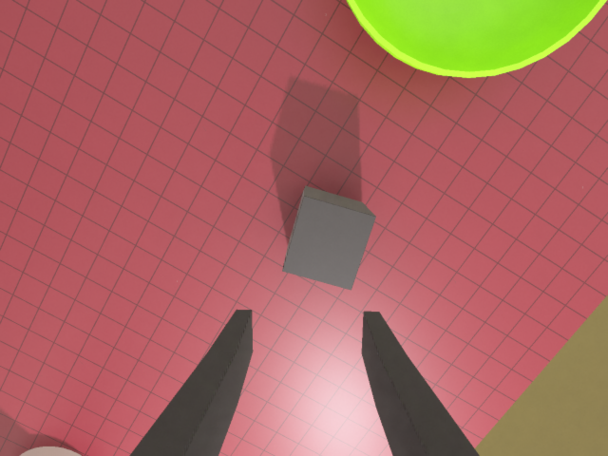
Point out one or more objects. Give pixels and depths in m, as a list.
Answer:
- block [329, 237]: 0.210 m

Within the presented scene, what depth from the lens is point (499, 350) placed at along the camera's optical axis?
0.943 feet

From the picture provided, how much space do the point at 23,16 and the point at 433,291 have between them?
352 millimetres

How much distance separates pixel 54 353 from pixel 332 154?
0.923 ft

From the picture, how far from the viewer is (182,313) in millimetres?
284

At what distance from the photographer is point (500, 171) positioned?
25.6cm

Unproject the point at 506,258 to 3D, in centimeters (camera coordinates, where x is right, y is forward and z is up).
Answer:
(15.6, 27.0, -2.4)

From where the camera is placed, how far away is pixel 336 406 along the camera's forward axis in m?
0.30

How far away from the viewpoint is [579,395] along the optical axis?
52.25 inches

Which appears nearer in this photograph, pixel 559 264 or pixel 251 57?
pixel 251 57

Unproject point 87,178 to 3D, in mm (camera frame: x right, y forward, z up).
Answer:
(-160, 261, 37)

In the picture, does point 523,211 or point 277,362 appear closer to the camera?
point 523,211

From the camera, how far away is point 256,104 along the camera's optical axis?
0.814ft

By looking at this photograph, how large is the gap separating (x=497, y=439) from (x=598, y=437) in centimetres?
39.0

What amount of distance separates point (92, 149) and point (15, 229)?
0.296 feet

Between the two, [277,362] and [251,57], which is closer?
[251,57]

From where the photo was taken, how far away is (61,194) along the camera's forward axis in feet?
0.87

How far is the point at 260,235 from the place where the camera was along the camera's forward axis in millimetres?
269
